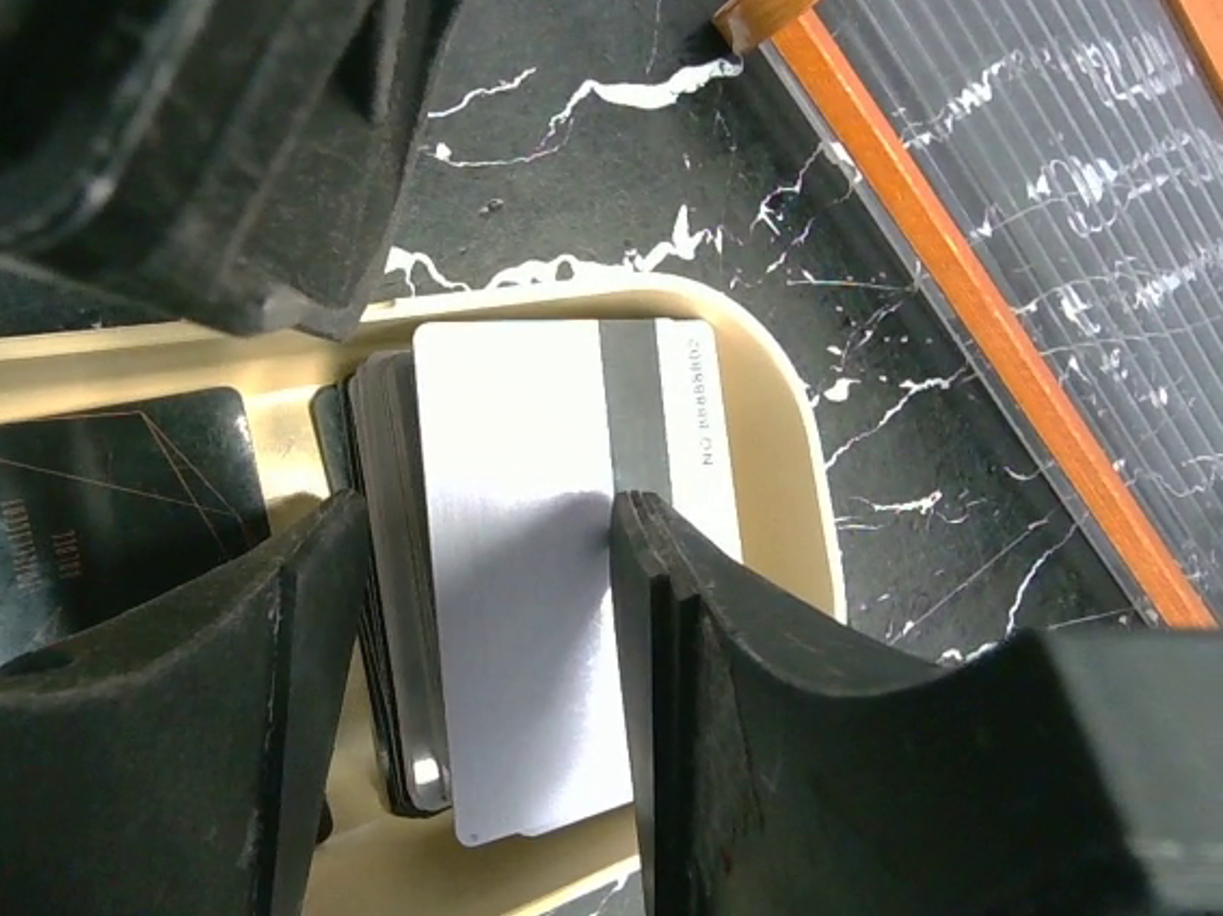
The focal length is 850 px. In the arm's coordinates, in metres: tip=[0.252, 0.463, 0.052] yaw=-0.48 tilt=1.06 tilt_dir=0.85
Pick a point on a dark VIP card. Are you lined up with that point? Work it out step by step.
Dark VIP card: at (48, 526)
Going straight down, the gripper lands at: (486, 505)
Error right in the picture ≈ -0.069 m
Error up in the picture ≈ -0.004 m
Picture right, in the arm's axes = (cos(yaw), sin(yaw)) = (cos(-0.48), sin(-0.48)) = (0.887, -0.462)
Picture up, in the arm's axes = (-sin(yaw), cos(yaw)) = (0.462, 0.887)
Move = error right · picture right + error up · picture up = -0.069 · (0.887, -0.462) + (-0.004) · (0.462, 0.887) = (-0.063, 0.028) m
New position = tip + move = (0.252, 0.463) + (-0.063, 0.028) = (0.189, 0.491) m
Length of the move = √((-0.063)² + 0.028²) = 0.069 m
Lined up (within 0.02 m)? 0.069 ≥ 0.02, so no
